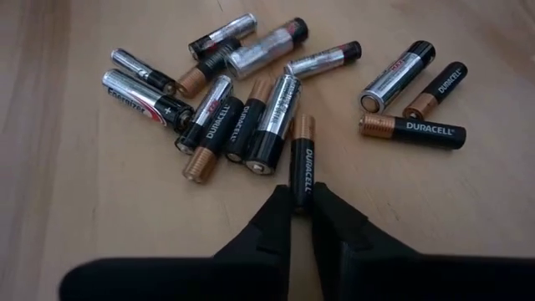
**Question:** How much does the copper-ended battery seen at (445,136) measure along its longest side?
A: 2.5 cm B: 4.3 cm C: 13.5 cm D: 7.7 cm
**Answer:** B

**Question:** Compute the depth of the copper-ended battery seen at (445,136) in camera coordinates.
A: 18.6 cm B: 30.9 cm C: 11.2 cm
**Answer:** C

